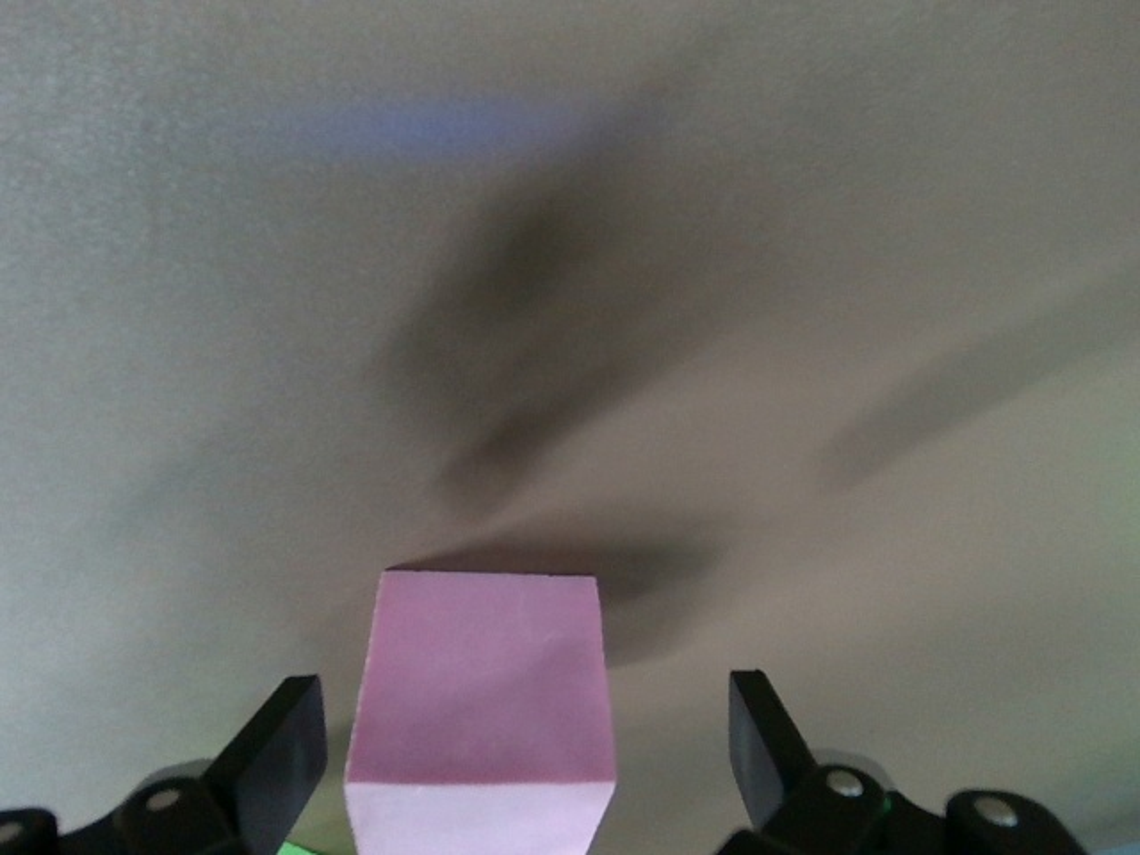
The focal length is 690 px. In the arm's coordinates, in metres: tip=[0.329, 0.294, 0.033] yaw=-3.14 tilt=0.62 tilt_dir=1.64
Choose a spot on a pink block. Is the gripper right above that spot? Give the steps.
Pink block: pixel (481, 756)
Going straight down, the gripper lands at: (527, 547)
Gap right in the image ≈ -0.012 m
Gap up in the image ≈ -0.010 m
Image right, in the arm's axes = (cos(yaw), sin(yaw)) = (cos(-3.14), sin(-3.14)) = (-1.000, -0.002)
Image up, in the arm's axes = (-sin(yaw), cos(yaw)) = (0.002, -1.000)
Move = gap right × image right + gap up × image up = -0.012 × (-1.000, -0.002) + (-0.010) × (0.002, -1.000) = (0.012, 0.010) m
Target = tip + move = (0.329, 0.294) + (0.012, 0.010) = (0.341, 0.304) m
Distance to move = √(0.012² + 0.010²) = 0.016 m
Lined up (within 0.02 m)? 0.016 < 0.02, so yes
